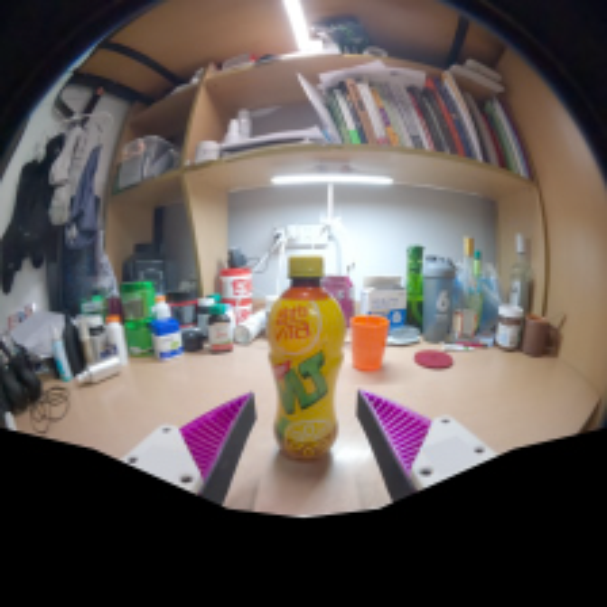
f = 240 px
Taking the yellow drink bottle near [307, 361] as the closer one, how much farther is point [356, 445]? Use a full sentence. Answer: How much farther point [356, 445] is than the yellow drink bottle near [307, 361] from the camera: 5.1 centimetres.
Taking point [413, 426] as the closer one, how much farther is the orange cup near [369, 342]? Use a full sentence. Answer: How much farther the orange cup near [369, 342] is than point [413, 426] from the camera: 32.5 centimetres.
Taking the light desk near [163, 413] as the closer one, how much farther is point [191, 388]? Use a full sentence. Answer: How much farther point [191, 388] is than the light desk near [163, 413] from the camera: 8.2 centimetres.
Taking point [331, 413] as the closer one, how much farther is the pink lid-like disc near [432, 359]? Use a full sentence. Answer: How much farther the pink lid-like disc near [432, 359] is than point [331, 413] from the camera: 23.4 centimetres.
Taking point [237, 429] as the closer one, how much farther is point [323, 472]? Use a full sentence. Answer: How much farther point [323, 472] is than point [237, 429] from the camera: 8.9 centimetres.
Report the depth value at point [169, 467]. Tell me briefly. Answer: From the lens, point [169, 467] is about 5.9 centimetres away.
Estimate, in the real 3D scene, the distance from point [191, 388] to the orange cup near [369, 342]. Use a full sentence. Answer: The orange cup near [369, 342] lies at a distance from point [191, 388] of about 32.9 centimetres.
